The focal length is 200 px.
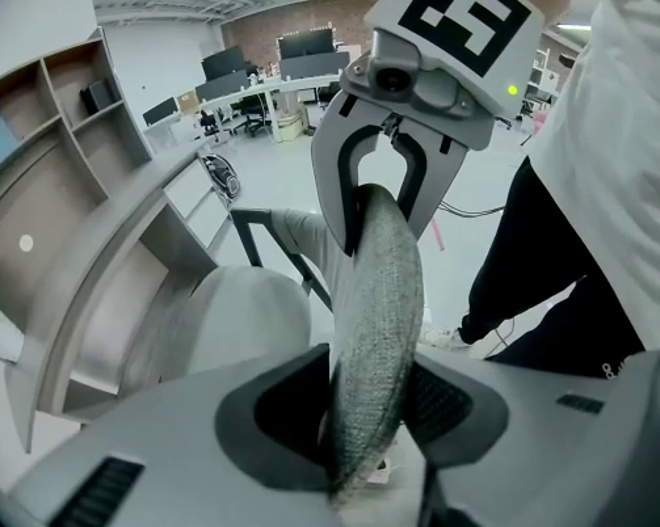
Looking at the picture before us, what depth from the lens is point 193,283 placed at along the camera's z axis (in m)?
0.808

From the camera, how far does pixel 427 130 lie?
0.326 ft

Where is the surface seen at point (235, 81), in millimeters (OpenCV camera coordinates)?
(-1238, -2176, 1768)

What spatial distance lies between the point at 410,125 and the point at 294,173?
193.5 centimetres

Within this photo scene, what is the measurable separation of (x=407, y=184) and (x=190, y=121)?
461.1 centimetres

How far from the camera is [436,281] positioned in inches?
37.63

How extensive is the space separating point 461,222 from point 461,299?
1.974ft

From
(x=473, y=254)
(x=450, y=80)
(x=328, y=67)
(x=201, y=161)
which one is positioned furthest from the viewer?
(x=328, y=67)

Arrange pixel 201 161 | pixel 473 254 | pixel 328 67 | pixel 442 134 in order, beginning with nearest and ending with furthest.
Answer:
1. pixel 442 134
2. pixel 201 161
3. pixel 473 254
4. pixel 328 67

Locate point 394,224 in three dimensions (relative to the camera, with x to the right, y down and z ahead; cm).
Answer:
(3.9, -2.3, 11.3)

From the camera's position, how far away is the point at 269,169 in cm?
194.6

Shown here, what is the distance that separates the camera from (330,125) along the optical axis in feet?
0.356

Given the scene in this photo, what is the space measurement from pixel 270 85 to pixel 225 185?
4.740ft

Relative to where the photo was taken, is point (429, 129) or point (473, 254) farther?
point (473, 254)

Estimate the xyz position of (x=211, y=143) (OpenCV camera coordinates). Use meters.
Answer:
(-2.254, -2.163, 3.062)

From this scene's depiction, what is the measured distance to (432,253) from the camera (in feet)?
3.457

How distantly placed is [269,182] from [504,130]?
3.866 meters

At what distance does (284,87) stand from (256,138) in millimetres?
1108

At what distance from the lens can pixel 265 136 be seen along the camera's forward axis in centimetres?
267.5

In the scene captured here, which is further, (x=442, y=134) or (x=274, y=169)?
(x=274, y=169)

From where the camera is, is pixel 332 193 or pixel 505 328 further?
pixel 505 328

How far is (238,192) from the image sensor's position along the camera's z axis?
5.554ft

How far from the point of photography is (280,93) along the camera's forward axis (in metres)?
1.991
